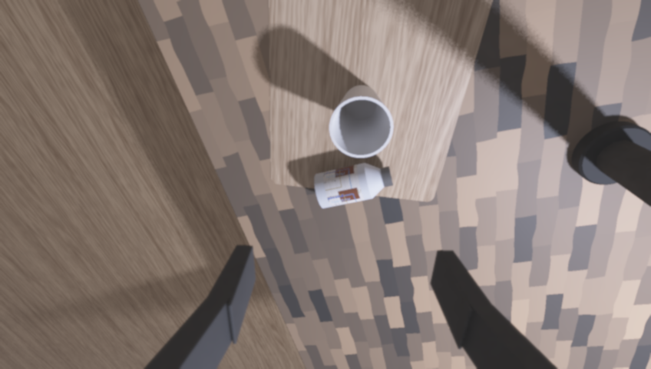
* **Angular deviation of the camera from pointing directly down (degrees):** 30 deg
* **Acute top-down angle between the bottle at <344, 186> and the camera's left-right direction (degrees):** 17 deg
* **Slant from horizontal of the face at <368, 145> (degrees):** 84 deg
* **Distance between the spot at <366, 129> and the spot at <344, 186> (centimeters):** 8.9cm
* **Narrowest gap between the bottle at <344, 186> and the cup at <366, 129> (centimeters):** 5.6cm
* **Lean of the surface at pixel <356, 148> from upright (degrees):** 6 deg
